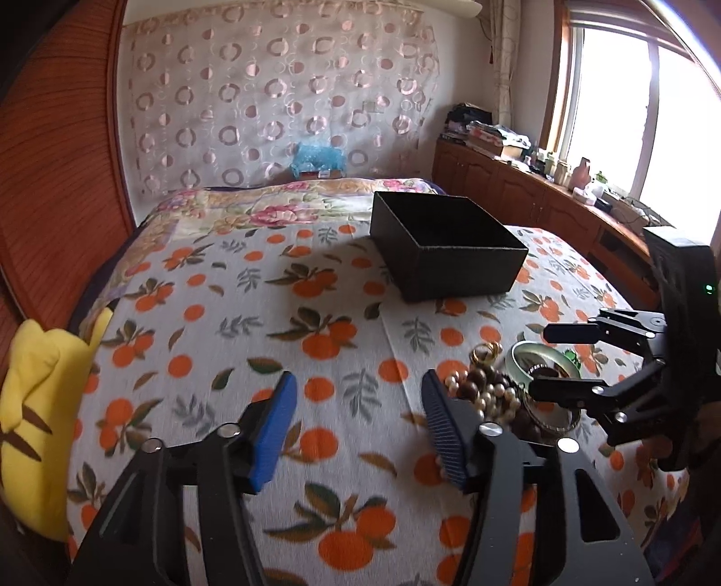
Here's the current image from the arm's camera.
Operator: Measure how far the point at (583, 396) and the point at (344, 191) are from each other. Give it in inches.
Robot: 50.9
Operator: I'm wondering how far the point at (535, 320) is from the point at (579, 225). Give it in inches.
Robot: 49.9
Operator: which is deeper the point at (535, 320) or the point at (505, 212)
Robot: point at (505, 212)
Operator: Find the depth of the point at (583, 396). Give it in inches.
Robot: 4.7
